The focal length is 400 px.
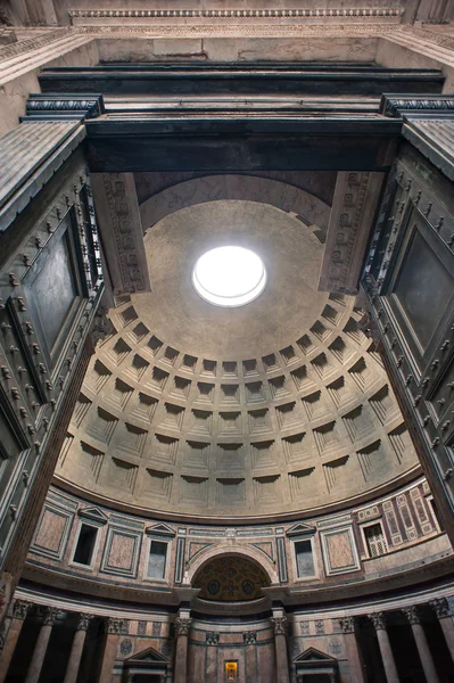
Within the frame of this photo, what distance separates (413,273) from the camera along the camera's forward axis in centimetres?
589

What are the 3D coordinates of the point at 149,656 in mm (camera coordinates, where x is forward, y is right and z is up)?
(12844, -2515, -10227)

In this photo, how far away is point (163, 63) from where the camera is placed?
8.50 metres

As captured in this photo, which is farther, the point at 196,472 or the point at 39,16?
the point at 196,472

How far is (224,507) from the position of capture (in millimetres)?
17203

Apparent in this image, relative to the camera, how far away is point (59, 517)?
13.7m

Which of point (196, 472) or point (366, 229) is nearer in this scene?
point (366, 229)

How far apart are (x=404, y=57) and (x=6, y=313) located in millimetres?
8612

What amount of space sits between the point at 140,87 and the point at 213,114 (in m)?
2.16

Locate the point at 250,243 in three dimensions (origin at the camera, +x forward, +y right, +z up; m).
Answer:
(17.03, 1.03, 4.24)

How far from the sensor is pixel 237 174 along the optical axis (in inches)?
354

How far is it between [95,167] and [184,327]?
1215cm

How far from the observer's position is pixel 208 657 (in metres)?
13.9

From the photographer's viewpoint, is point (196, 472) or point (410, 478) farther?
point (196, 472)

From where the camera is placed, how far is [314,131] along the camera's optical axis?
6.05m

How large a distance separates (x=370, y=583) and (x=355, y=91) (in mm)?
13891

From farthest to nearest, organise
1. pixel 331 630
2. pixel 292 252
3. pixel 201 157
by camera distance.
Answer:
pixel 292 252 > pixel 331 630 > pixel 201 157

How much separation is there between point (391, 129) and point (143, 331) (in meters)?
13.3

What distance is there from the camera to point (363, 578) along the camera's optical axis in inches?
527

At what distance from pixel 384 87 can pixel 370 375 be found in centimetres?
1087

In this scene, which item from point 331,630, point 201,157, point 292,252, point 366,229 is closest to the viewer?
point 201,157

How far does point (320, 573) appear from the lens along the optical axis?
14.6 meters

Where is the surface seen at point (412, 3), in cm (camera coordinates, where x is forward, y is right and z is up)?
(888, 417, 758)
